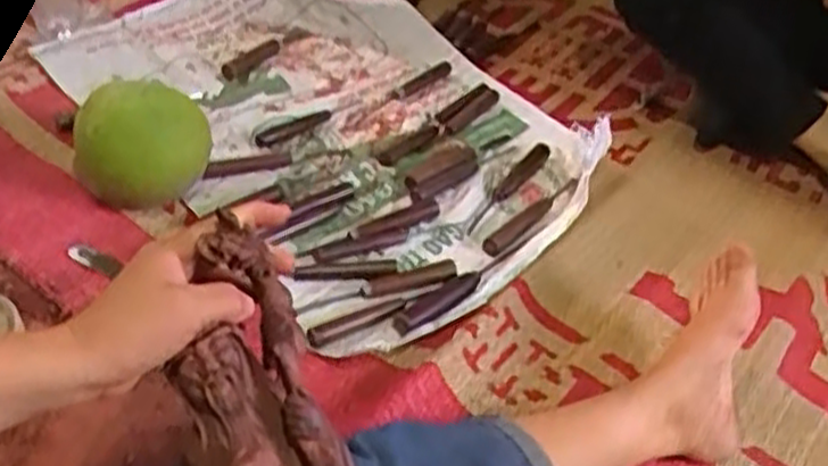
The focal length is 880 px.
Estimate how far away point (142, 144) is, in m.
0.839
